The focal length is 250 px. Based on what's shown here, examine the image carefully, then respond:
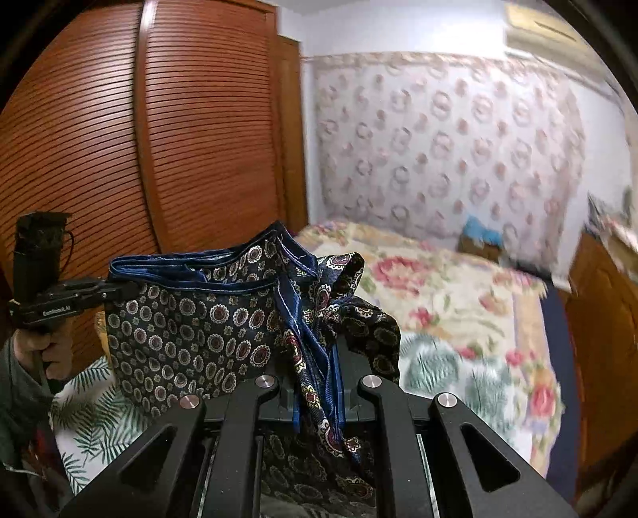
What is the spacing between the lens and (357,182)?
1986 millimetres

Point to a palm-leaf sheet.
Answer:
[92, 402]

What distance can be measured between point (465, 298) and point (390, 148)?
133.7cm

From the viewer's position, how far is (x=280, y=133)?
1.11 meters

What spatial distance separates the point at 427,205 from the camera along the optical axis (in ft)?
5.66

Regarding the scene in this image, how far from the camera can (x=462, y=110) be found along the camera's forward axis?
4.028 ft

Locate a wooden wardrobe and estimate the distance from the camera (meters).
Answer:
(160, 139), 0.648 meters

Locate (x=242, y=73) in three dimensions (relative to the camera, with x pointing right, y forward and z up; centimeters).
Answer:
(-34.0, 79.9, 88.5)

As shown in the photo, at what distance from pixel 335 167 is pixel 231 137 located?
1.29 m

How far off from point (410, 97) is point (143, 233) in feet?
6.13

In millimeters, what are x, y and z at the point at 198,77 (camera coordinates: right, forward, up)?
(-466, 650, 758)

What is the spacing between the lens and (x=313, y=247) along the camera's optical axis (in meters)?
1.24

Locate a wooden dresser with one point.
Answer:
[606, 326]

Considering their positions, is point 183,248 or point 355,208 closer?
point 183,248

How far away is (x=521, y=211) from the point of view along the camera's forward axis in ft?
4.22

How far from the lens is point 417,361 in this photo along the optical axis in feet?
1.91

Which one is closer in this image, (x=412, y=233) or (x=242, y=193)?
(x=242, y=193)

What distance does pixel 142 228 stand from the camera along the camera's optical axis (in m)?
0.74

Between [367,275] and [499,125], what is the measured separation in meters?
1.45

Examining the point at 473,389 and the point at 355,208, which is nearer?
the point at 473,389
